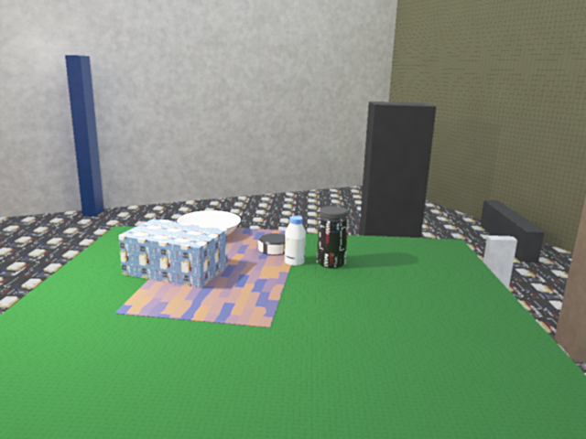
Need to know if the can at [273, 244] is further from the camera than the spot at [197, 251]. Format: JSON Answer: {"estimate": true}
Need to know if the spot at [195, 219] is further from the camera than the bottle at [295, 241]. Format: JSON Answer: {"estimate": true}
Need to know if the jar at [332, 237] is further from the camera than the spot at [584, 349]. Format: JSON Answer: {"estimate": false}
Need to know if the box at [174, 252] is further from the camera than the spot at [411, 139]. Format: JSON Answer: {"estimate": false}
